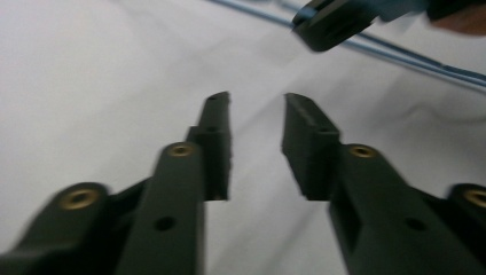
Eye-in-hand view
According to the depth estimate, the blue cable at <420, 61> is 235 millimeters from the camera.
